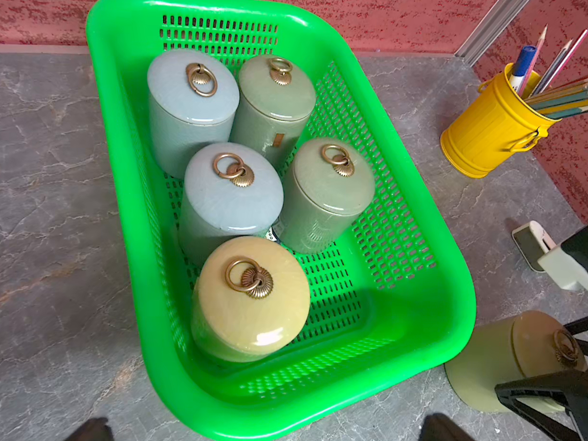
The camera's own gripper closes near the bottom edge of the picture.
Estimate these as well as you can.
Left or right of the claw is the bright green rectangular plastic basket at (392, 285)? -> For alignment with the bright green rectangular plastic basket at (392, 285), the direction of travel is right.
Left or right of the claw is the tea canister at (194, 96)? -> For alignment with the tea canister at (194, 96), the direction of travel is left.
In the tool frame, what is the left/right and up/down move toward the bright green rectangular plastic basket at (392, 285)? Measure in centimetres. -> The in-plane displacement from the gripper axis to the bright green rectangular plastic basket at (392, 285) amounts to 13.0 cm right and 9.2 cm down.
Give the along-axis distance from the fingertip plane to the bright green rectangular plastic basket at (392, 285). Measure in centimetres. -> Depth-wise, along the approach, the bright green rectangular plastic basket at (392, 285) lies in front of the fingers by 21.6 cm.
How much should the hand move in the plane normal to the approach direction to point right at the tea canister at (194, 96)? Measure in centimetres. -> The alignment correction needed for the tea canister at (194, 96) in the end effector's frame is 5.9 cm left and 7.3 cm up.
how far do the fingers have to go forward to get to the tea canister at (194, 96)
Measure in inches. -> The gripper's remaining advance to be level with the tea canister at (194, 96) is 9.2 in.
